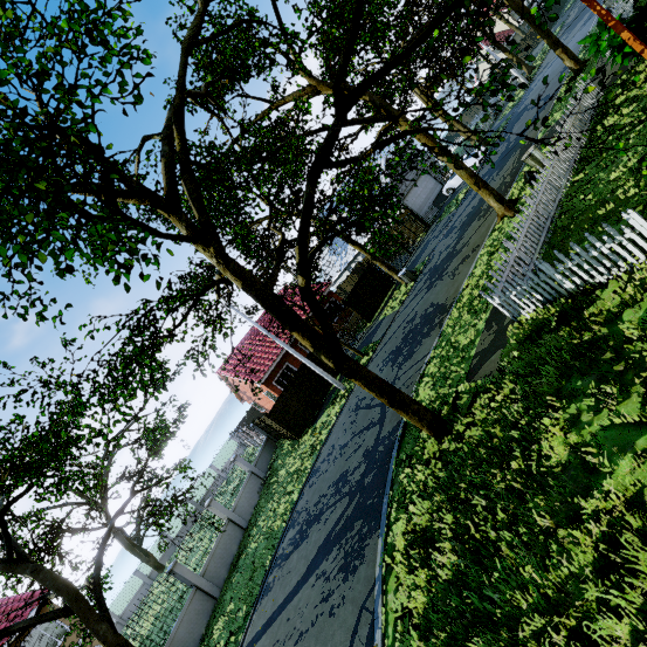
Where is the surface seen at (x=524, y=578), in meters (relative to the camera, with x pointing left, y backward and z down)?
(-2.69, -4.91, 3.40)

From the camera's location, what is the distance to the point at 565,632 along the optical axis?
3.97 m

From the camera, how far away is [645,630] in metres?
3.45

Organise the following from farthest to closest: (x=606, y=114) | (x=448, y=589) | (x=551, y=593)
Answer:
(x=606, y=114) → (x=448, y=589) → (x=551, y=593)

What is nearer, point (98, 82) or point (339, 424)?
point (98, 82)

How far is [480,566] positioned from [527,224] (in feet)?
28.8

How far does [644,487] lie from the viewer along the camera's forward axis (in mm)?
4273

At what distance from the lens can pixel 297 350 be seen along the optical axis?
96.9 feet

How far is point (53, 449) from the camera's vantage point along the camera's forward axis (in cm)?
1235

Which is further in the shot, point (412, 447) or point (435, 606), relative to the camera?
point (412, 447)

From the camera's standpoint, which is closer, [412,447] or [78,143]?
[78,143]

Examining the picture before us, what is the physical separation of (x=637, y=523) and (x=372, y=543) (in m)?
6.19

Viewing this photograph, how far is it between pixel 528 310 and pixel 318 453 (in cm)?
1184

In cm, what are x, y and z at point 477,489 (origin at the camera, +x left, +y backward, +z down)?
(-272, -650, 292)

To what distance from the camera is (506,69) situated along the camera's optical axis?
6008mm

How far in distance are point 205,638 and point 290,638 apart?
790 cm

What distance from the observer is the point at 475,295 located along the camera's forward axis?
1271cm

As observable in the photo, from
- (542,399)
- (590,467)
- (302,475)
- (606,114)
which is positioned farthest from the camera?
(302,475)

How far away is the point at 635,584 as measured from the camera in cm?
379

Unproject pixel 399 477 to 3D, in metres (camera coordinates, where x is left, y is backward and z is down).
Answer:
(-1.95, -9.45, 3.93)

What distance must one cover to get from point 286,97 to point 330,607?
18.4m

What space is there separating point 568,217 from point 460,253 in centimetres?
808

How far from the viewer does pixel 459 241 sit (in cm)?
1982
